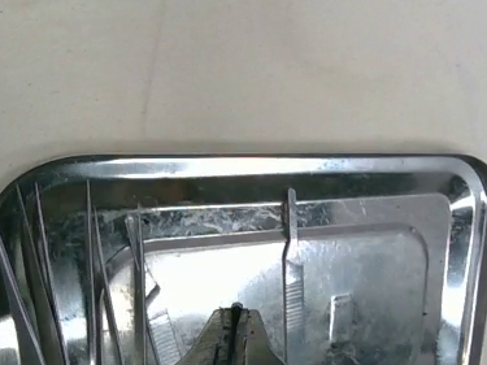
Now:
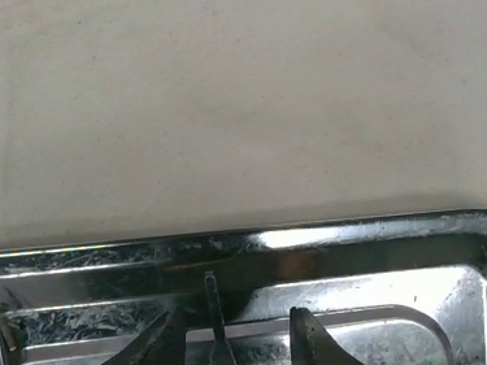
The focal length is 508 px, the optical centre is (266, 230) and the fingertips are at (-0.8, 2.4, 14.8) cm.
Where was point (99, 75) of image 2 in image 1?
[230, 19]
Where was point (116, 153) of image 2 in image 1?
[233, 84]
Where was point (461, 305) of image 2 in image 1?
[435, 223]
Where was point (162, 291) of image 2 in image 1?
[254, 201]
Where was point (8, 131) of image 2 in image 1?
[156, 54]
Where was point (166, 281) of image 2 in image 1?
[258, 192]
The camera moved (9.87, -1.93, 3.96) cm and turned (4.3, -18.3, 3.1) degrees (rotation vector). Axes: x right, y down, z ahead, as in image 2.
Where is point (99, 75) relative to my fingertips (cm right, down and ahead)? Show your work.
Match in image 1: (230, 19)
Lens distortion: small
With the camera's turn undone = (230, 19) rotated by (-4.3, 18.3, -3.1) degrees = (383, 56)
Shift in x = 383 - 99 = 284 px
Pixels from centre = 383 - 266 = 117 px
Depth = (focal length * move right - pixels from centre * move ahead) / shift = (508 * 9.87 - 117 * 3.96) / 284 = (5013.96 - 463.32) / 284 = 4550.64 / 284 = 16.0 cm
Right of the camera = (x - centre x) * depth / focal length = (99 - 266) * 16.0 / 508 = -5.3 cm
Down from the camera = (y - centre y) * depth / focal length = (75 - 230) * 16.0 / 508 = -4.9 cm
Offset = (right, down, depth) - fingertips = (-5.3, -4.9, 16.0) - (-0.8, 2.4, 14.8) = (-4.5, -7.3, 1.2) cm
Between the fingers? no
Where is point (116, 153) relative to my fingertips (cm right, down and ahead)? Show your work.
Match in image 1: (233, 84)
Lens distortion: small
With the camera's turn undone = (233, 84) rotated by (-4.3, 18.3, -3.1) degrees = (390, 119)
Shift in x = 390 - 116 = 274 px
Pixels from centre = 390 - 266 = 124 px
Depth = (focal length * move right - pixels from centre * move ahead) / shift = (508 * 9.87 - 124 * 3.96) / 274 = (5013.96 - 491.04) / 274 = 4522.92 / 274 = 16.5 cm
Right of the camera = (x - centre x) * depth / focal length = (116 - 266) * 16.5 / 508 = -4.9 cm
Down from the camera = (y - centre y) * depth / focal length = (153 - 230) * 16.5 / 508 = -2.5 cm
Offset = (right, down, depth) - fingertips = (-4.9, -2.5, 16.5) - (-0.8, 2.4, 14.8) = (-4.1, -4.9, 1.7) cm
Between the fingers? no
